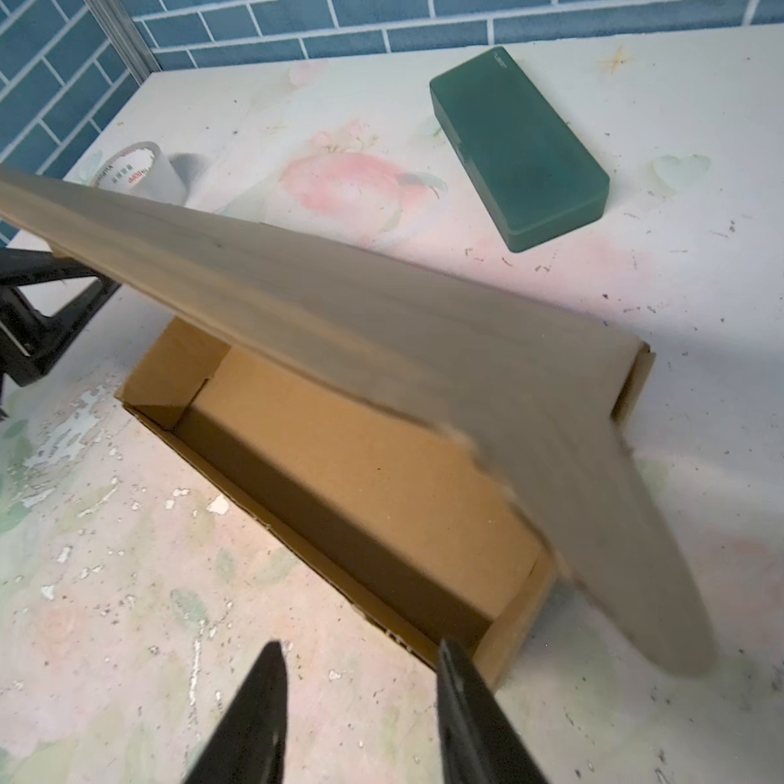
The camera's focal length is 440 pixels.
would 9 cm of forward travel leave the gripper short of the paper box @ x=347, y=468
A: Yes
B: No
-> A
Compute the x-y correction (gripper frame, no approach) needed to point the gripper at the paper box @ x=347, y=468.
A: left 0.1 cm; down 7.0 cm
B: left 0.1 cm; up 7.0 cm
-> A
